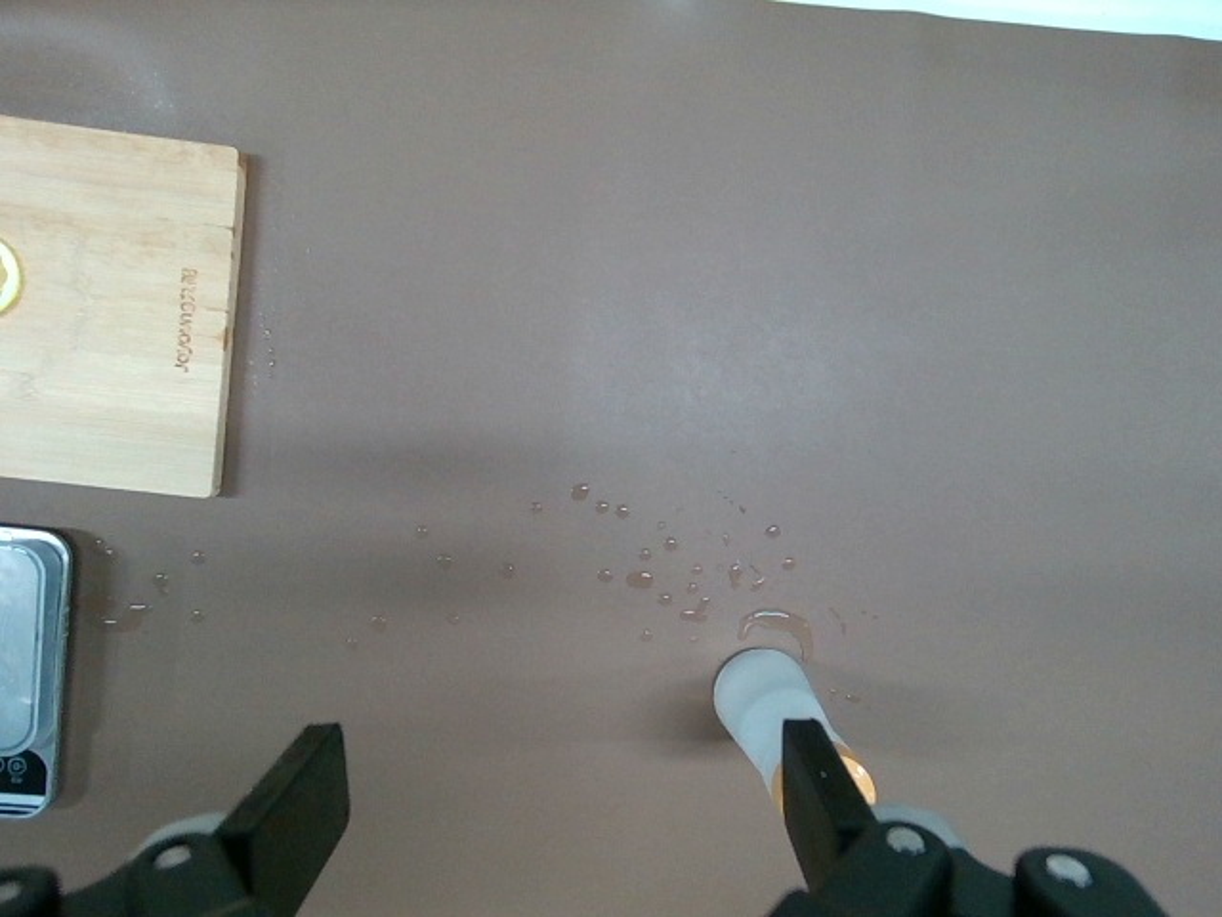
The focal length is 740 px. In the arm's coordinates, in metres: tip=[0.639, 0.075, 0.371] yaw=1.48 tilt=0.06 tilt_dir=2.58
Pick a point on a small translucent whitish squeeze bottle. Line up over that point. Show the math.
Small translucent whitish squeeze bottle: at (760, 688)
Going straight down, the gripper lands at: (582, 510)
Error right in the picture ≈ 0.125 m
Error up in the picture ≈ -0.123 m
Picture right, in the arm's axes = (cos(yaw), sin(yaw)) = (cos(1.48), sin(1.48)) = (0.091, 0.996)
Picture up, in the arm's axes = (-sin(yaw), cos(yaw)) = (-0.996, 0.091)
Move = error right · picture right + error up · picture up = 0.125 · (0.091, 0.996) + (-0.123) · (-0.996, 0.091) = (0.134, 0.113) m
New position = tip + move = (0.639, 0.075) + (0.134, 0.113) = (0.773, 0.188) m
Distance to move = √(0.134² + 0.113²) = 0.175 m
Lined up already (within 0.02 m)? 0.175 ≥ 0.02, so no
